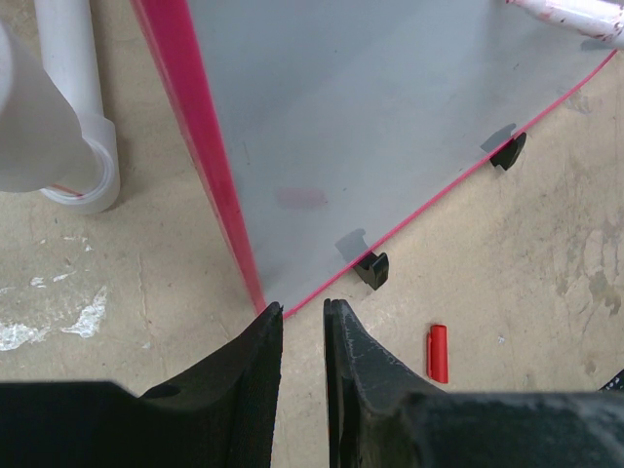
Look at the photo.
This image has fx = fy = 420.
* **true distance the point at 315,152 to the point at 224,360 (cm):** 6
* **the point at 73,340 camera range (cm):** 23
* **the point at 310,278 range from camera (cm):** 22
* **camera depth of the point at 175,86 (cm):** 7
